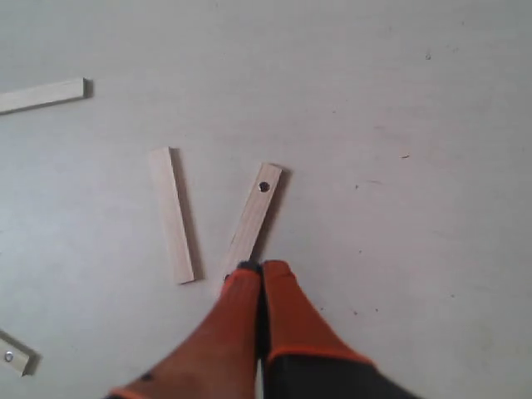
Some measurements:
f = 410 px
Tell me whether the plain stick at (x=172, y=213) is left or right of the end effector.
Left
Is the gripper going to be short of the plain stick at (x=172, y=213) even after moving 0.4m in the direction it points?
No
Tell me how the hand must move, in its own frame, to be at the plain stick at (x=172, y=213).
72mm left, 67mm down, 200mm forward
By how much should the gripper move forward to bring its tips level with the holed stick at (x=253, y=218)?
180mm
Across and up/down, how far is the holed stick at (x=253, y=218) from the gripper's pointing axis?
6mm left, 62mm down
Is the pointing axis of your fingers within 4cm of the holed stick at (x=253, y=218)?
No
